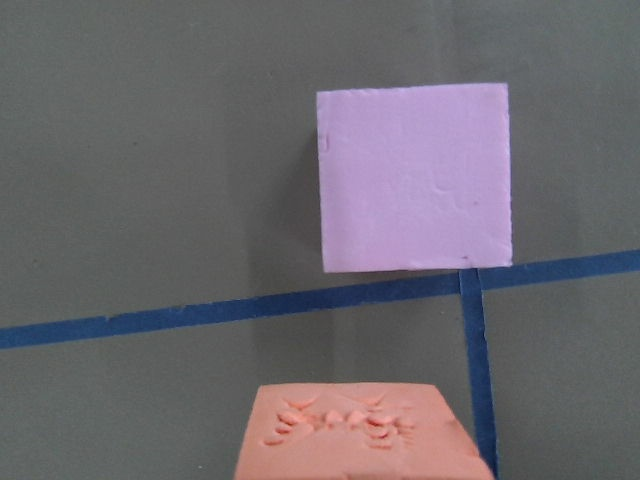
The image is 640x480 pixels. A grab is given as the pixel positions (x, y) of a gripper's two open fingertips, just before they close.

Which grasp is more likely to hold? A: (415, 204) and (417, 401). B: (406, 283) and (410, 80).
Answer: B

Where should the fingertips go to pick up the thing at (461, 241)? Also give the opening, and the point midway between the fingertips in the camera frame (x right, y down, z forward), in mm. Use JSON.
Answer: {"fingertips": [[392, 294], [402, 73]], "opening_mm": 85, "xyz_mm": [30, -22, 180]}

